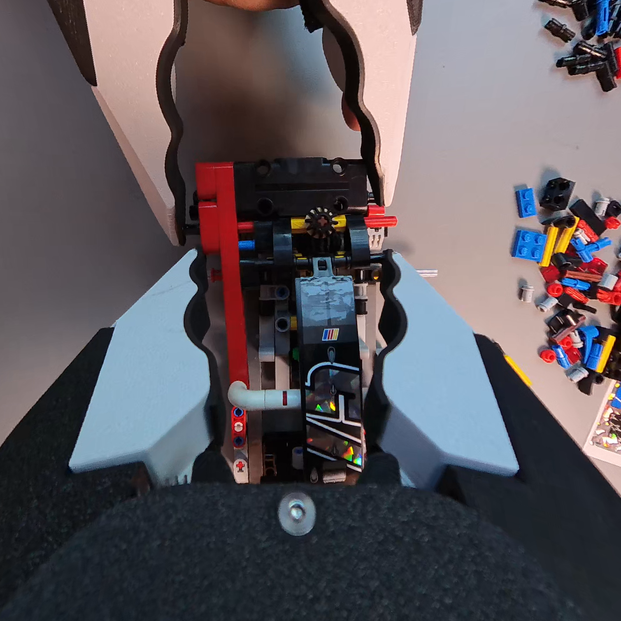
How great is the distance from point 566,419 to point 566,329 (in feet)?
0.193

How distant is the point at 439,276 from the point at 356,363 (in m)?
0.097

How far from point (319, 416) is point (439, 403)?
0.065 meters

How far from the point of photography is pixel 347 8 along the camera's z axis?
0.097 metres

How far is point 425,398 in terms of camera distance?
7.4cm

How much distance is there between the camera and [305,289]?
0.431ft

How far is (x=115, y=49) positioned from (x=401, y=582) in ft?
0.466

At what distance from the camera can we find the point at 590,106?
18.7cm

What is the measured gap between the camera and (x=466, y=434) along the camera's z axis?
0.223 ft

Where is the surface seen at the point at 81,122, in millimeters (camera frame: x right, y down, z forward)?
(-123, -102, 165)

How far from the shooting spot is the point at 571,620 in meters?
0.045

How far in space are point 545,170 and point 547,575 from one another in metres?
0.213

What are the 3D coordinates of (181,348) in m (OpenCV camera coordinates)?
(-0.033, 0.009, 0.083)

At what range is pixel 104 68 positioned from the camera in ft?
0.308

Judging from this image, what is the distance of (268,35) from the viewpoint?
16.6cm

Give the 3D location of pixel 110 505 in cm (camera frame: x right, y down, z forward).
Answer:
(-3.3, 3.1, 5.6)

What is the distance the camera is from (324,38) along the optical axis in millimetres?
144

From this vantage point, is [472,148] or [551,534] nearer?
[551,534]

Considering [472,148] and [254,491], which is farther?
[472,148]

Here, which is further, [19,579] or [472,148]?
[472,148]

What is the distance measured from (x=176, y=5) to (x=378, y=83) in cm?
6.9
